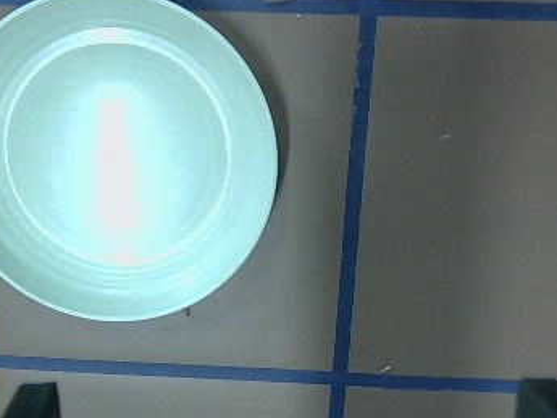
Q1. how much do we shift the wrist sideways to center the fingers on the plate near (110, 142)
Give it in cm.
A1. My estimate is 9.2cm left.

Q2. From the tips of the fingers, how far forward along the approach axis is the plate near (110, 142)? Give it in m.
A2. Roughly 0.305m ahead of the tips.

